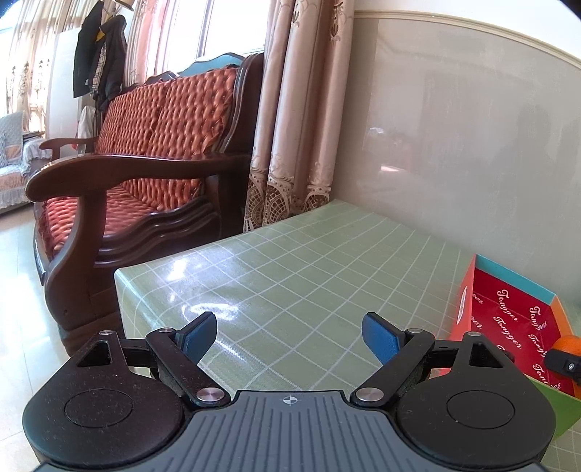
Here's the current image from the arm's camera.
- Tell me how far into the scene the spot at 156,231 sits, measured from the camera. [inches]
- Approx. 24.5 inches
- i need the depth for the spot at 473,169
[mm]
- Approx. 484 millimetres
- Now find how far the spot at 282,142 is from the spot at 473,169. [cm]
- Approx. 44.7 centimetres
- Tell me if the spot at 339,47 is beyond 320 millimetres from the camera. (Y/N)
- Y
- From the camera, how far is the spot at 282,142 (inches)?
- Approx. 23.4 inches
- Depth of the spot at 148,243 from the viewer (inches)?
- Approx. 23.6 inches
